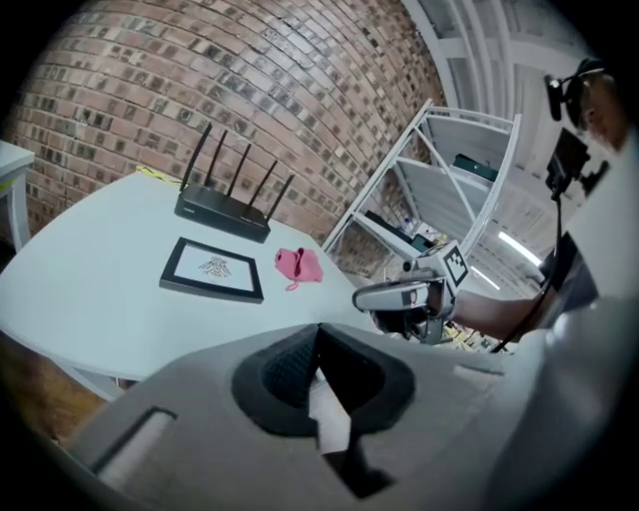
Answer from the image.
Comparing the point at (301, 271) with the point at (357, 264), the object at greater depth is the point at (357, 264).
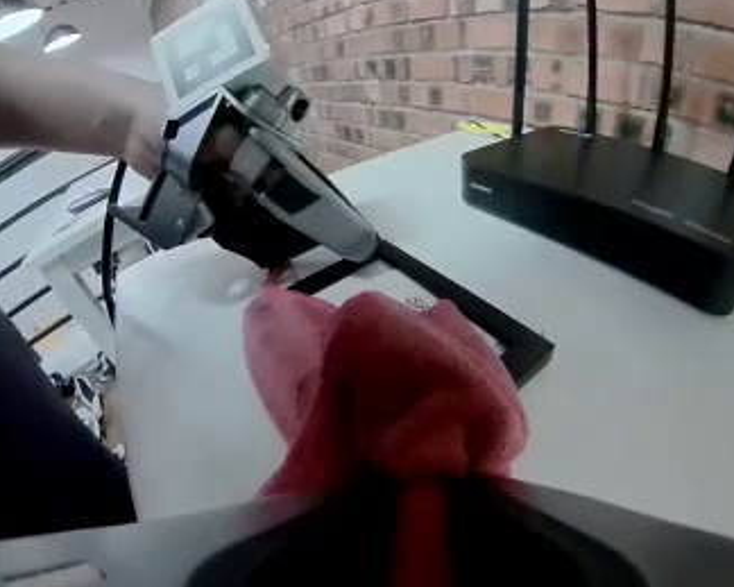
Comparing the point at (352, 112) with the point at (583, 177), the object at greater depth is the point at (352, 112).
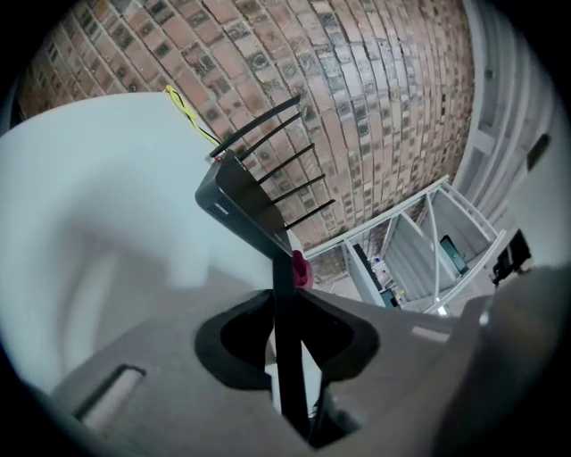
Comparing the point at (345, 222) with the point at (207, 196), the object at greater depth is the point at (345, 222).
